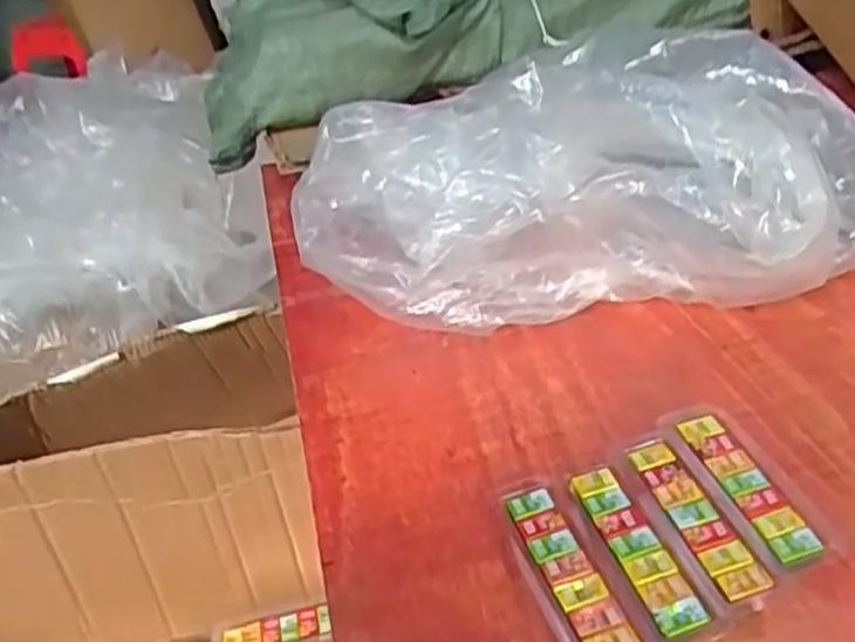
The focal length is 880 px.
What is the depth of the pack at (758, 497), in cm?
50.4
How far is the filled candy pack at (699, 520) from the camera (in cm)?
48.6
